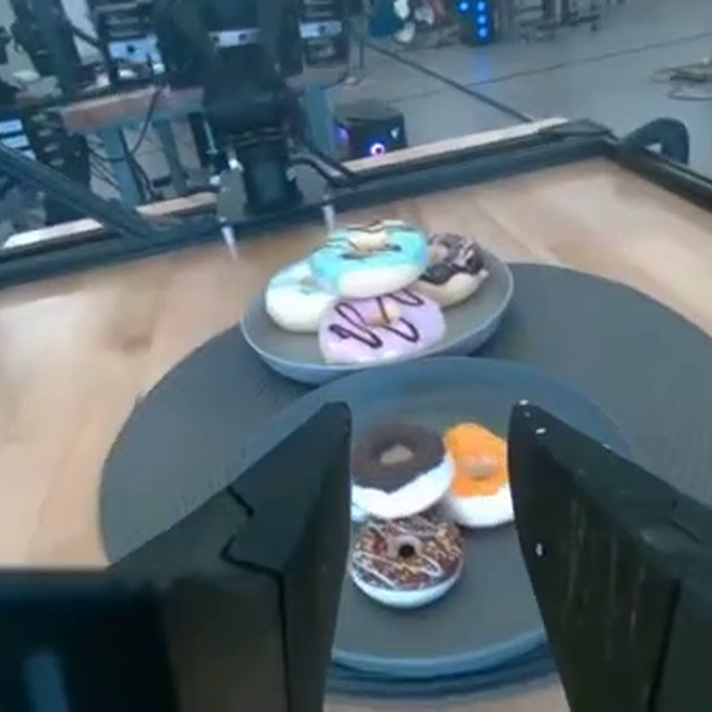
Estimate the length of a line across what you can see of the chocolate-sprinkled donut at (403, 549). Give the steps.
Physical size ≈ 3.7 cm
Opposite edges: (399, 519), (414, 607)
Size in pixels = sqrt((414 - 399)^2 + (607 - 519)^2) = 89 px
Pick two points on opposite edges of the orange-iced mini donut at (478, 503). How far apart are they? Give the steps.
Physical size ≈ 5.0 cm
Opposite edges: (470, 423), (481, 526)
Size in pixels = sqrt((481 - 470)^2 + (526 - 423)^2) = 104 px
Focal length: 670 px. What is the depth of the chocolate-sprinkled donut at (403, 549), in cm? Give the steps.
Distance = focal length * physical size / size in pixels = 670 * 3.7 / 89 = 27.9 cm
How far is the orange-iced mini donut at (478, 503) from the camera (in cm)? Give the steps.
Distance = focal length * physical size / size in pixels = 670 * 5.0 / 104 = 32.2 cm
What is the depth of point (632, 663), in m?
0.066
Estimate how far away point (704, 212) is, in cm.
57.3
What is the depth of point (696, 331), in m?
0.417
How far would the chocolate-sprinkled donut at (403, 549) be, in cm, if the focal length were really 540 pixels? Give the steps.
Distance = focal length * physical size / size in pixels = 540 * 3.7 / 89 = 22.4 cm
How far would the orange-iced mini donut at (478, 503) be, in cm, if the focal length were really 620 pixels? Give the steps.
Distance = focal length * physical size / size in pixels = 620 * 5.0 / 104 = 29.8 cm
